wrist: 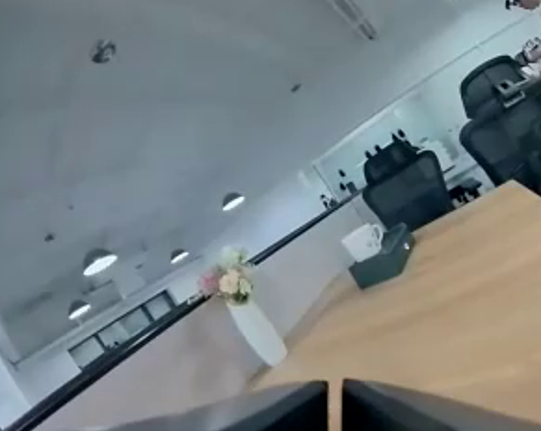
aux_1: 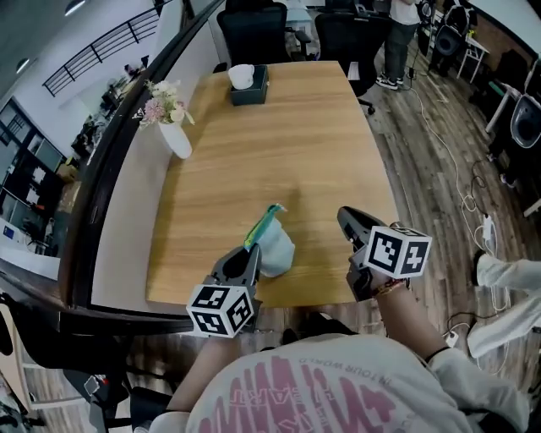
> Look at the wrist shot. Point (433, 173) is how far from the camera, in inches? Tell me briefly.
Maybe 54.8 in.
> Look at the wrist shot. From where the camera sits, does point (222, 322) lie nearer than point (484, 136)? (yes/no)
yes
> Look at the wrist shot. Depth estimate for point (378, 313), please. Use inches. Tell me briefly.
Somewhere near 22.0 in.
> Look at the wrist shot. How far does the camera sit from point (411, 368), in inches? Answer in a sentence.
It's about 12.7 in away.
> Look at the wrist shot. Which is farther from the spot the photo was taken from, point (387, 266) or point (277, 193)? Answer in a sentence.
I think point (277, 193).
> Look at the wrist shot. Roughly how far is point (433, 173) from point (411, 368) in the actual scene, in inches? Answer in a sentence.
That's roughly 53.8 in.
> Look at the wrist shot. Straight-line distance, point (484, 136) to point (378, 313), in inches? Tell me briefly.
approx 35.2 in
